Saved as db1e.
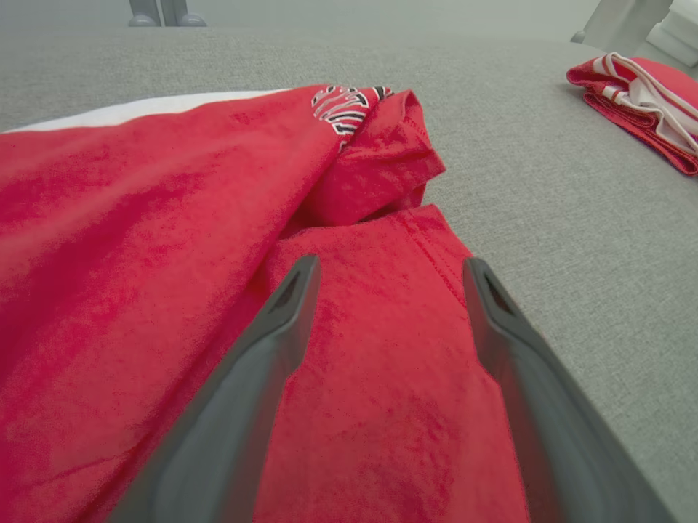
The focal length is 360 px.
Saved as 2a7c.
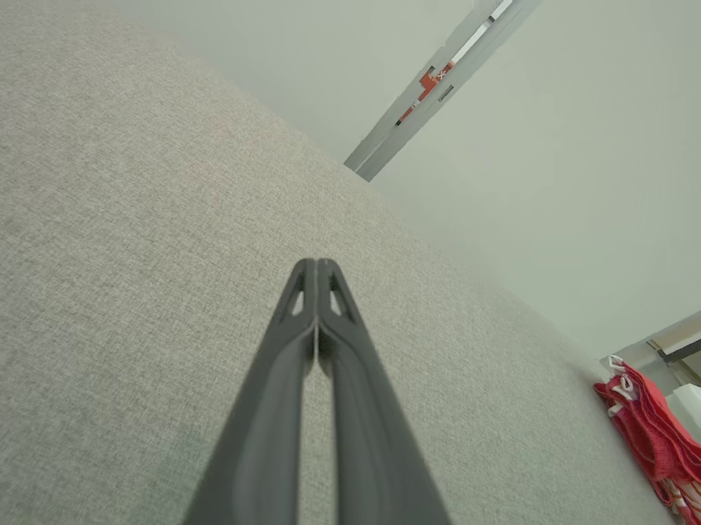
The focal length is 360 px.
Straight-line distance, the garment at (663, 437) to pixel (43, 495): 22.4in.
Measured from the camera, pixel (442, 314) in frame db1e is 5.4in away.
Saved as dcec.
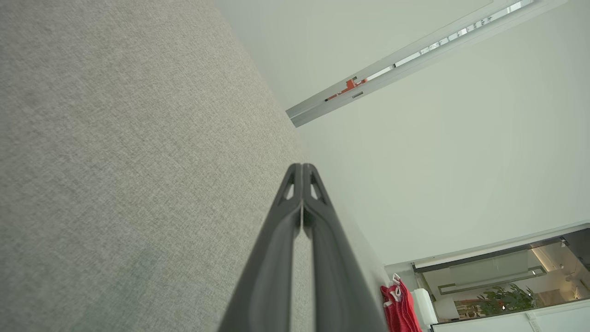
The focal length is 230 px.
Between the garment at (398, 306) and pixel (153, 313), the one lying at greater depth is the garment at (398, 306).
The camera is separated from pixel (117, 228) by 5.2in.
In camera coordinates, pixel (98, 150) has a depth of 5.4in.
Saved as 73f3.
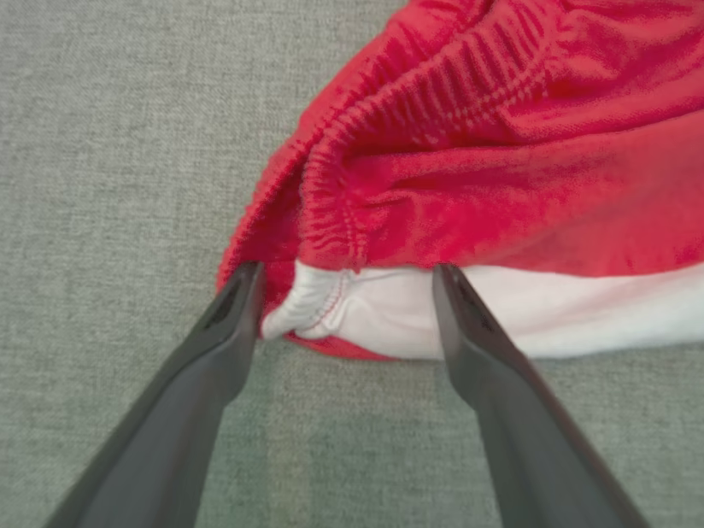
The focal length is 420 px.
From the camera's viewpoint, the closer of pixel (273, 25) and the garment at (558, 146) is the garment at (558, 146).
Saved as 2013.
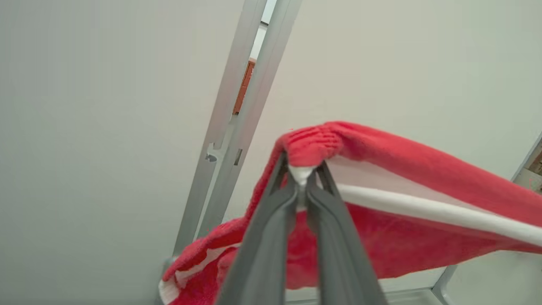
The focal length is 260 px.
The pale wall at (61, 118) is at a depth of 15.5in.
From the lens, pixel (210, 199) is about 20.5in away.
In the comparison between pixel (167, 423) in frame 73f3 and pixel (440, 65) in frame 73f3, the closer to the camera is pixel (167, 423) in frame 73f3.
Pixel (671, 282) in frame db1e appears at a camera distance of 8.0in.
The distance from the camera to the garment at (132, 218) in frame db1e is 4.9in.
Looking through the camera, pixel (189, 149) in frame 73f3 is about 4.6in away.
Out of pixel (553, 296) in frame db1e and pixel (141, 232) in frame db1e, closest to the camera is pixel (141, 232) in frame db1e.
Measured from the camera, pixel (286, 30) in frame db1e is 12.0in away.
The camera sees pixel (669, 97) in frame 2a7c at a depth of 27.4in.
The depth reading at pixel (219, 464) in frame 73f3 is 4.0in.
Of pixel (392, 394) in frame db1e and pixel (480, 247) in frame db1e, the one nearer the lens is pixel (392, 394) in frame db1e.
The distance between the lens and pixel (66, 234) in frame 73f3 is 4.3in.
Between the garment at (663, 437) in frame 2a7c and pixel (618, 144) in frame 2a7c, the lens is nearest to the garment at (663, 437) in frame 2a7c.
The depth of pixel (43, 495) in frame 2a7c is 4.3in.
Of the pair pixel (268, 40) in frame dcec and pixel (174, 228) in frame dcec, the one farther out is pixel (268, 40) in frame dcec.
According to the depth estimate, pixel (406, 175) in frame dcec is 34.3in from the camera.
